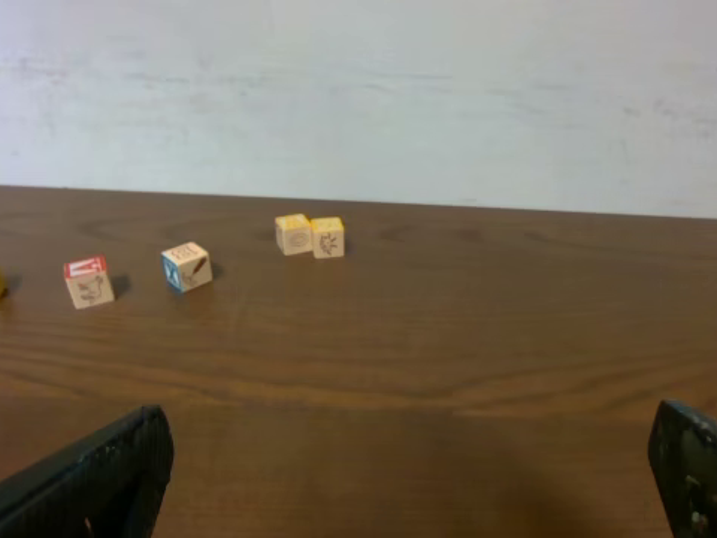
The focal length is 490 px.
> Would the animal block at (187, 266) remain out ahead of the end effector after it moves 0.4 m forward? Return a boolean.
false
> Is the animal block at (187, 266) left or right of the robot hand?
left
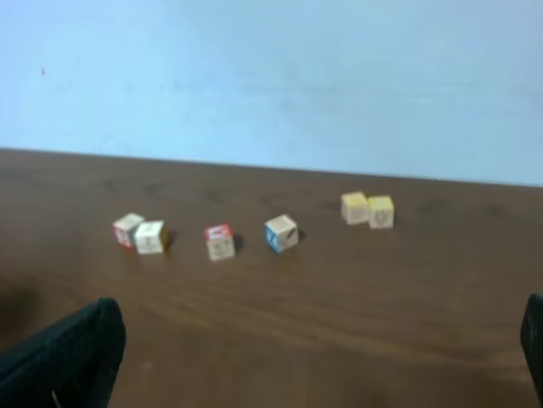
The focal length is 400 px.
> Would the soccer-ball block at (281, 227) remain out ahead of the end effector after it moves 0.5 m forward? Return a boolean.
false
> Is the soccer-ball block at (281, 227) left or right of the robot hand?
left
